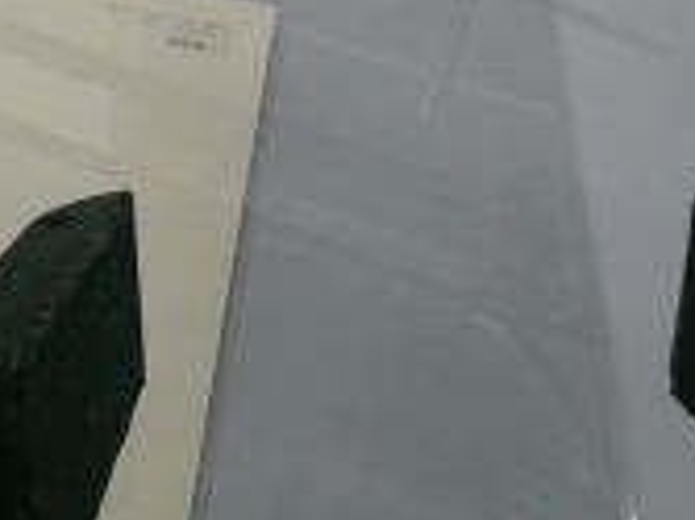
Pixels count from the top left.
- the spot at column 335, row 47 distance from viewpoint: 21 cm
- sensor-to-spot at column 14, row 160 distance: 18 cm
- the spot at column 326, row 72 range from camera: 21 cm
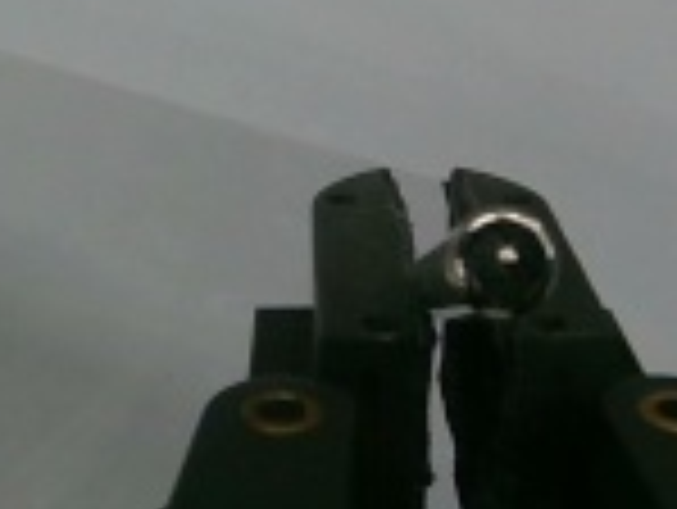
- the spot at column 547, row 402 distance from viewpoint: 8 cm
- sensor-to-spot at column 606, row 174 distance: 22 cm
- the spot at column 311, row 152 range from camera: 22 cm
